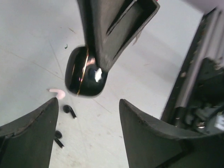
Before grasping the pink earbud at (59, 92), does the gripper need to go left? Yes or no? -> yes
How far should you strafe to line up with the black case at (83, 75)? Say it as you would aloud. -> left three millimetres
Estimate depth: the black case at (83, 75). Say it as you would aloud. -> one hundred forty-six millimetres
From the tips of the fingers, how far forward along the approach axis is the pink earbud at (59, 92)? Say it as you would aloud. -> eighty-five millimetres
